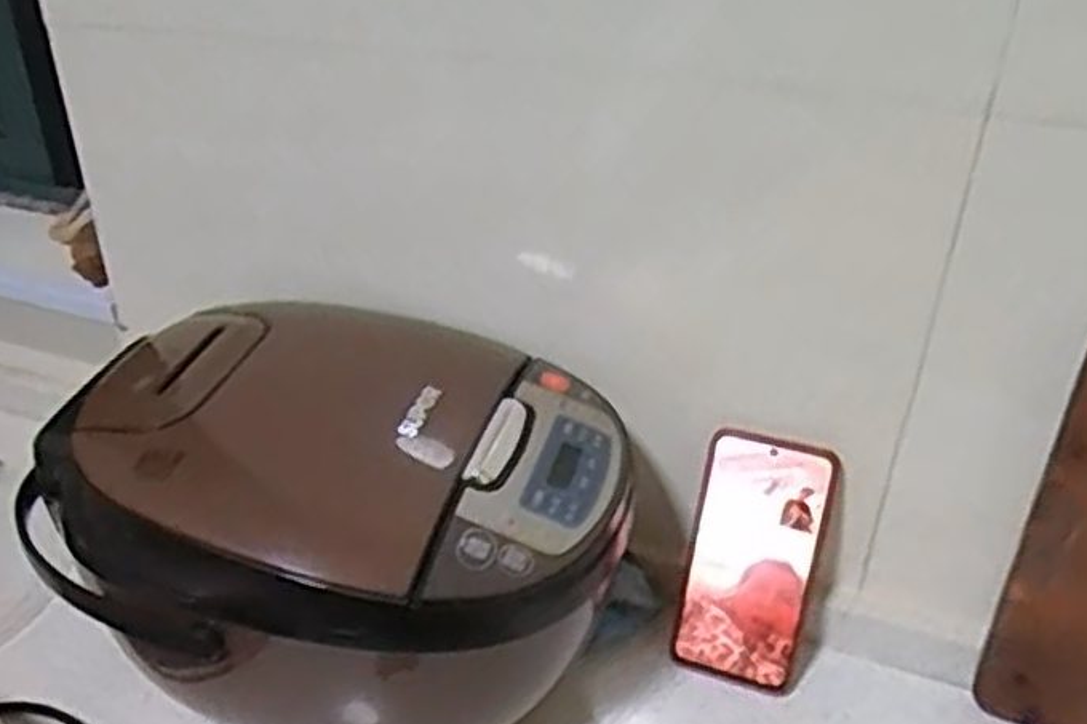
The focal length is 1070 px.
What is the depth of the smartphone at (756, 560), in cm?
69.9
